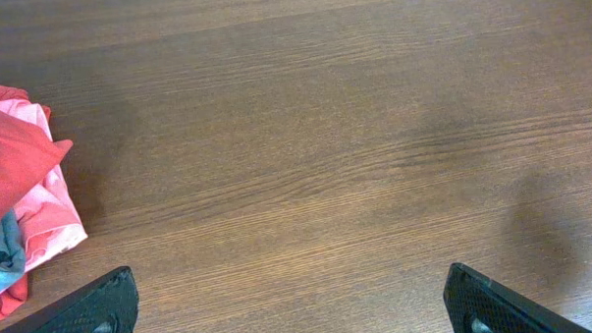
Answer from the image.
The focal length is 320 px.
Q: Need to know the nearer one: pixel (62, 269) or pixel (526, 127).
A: pixel (62, 269)
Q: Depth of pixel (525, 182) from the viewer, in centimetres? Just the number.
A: 37
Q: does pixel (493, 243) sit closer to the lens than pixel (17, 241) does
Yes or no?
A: No
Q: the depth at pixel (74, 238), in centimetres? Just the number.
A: 31
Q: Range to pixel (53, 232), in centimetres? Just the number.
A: 30
